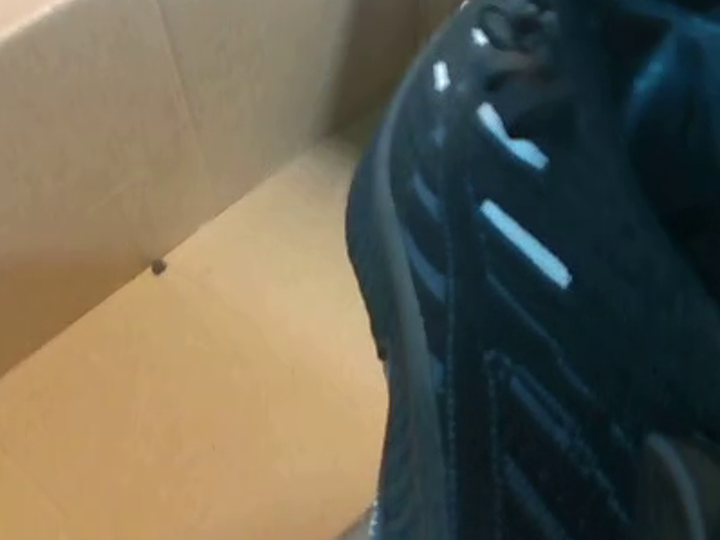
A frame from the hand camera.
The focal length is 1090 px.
viewer distance to the box at [116, 374]: 41.0cm
range to the point at [62, 132]: 38.0cm
the point at [260, 401] to the point at [228, 530] dist: 5.2cm
camera-to-point at [260, 401] distance: 39.6cm
